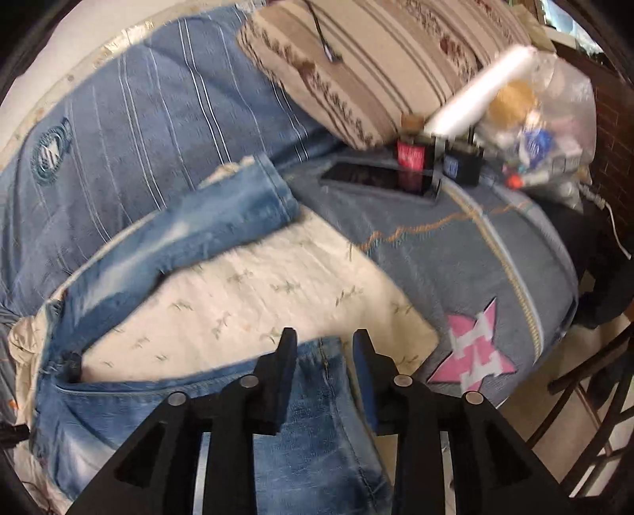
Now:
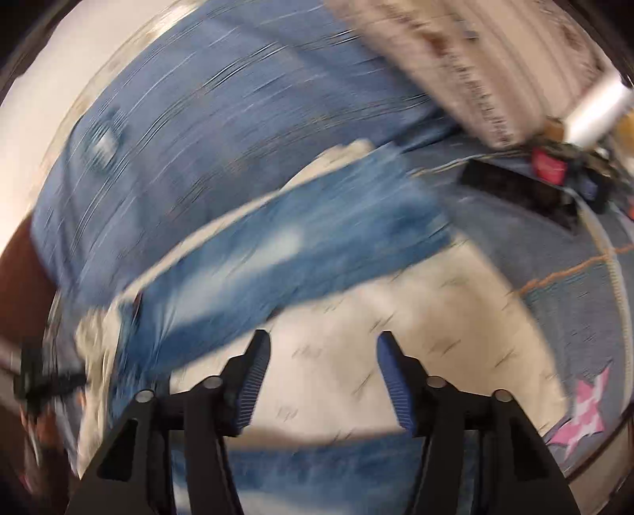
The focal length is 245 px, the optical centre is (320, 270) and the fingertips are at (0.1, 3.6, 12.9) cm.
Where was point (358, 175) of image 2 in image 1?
[239, 177]
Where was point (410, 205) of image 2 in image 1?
[265, 190]
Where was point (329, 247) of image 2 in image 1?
[205, 228]
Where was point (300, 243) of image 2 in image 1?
[187, 229]
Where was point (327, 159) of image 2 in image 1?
[223, 172]
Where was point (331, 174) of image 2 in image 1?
[222, 180]
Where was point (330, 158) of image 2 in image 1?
[225, 171]
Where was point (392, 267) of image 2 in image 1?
[247, 237]
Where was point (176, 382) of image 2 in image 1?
[87, 361]
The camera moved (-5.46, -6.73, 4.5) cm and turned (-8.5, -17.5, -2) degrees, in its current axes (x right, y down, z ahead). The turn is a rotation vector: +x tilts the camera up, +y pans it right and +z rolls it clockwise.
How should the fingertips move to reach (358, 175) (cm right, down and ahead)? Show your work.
Match in image 1: (239, 177)
Lens distortion: too large to triangulate
Estimated depth ≈ 27.4 cm
Right of the camera ≈ 4.5 cm
Down from the camera ≈ -11.3 cm
From the fingertips = (right, down, depth) - fingertips = (4.5, -11.3, 27.4) - (0.1, 3.6, 12.9) = (4.4, -14.9, 14.5) cm
Between the fingers? no
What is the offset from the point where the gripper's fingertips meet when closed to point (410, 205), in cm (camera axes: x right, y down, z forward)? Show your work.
Match in image 1: (265, 190)
Lens distortion: too large to triangulate
Estimated depth ≈ 23.2 cm
Right of the camera ≈ 9.2 cm
Down from the camera ≈ -6.6 cm
From the fingertips = (right, down, depth) - fingertips = (9.2, -6.6, 23.2) - (0.1, 3.6, 12.9) = (9.1, -10.2, 10.3) cm
Between the fingers? no
